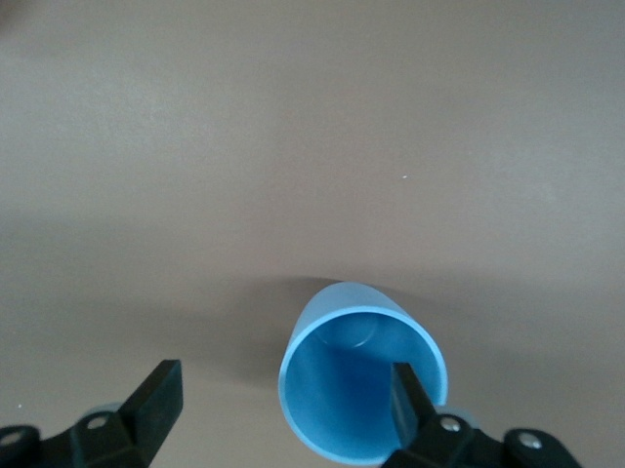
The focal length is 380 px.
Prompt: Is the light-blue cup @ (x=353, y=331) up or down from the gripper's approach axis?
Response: Down

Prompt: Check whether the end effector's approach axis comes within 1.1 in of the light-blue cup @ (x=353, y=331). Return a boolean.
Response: False

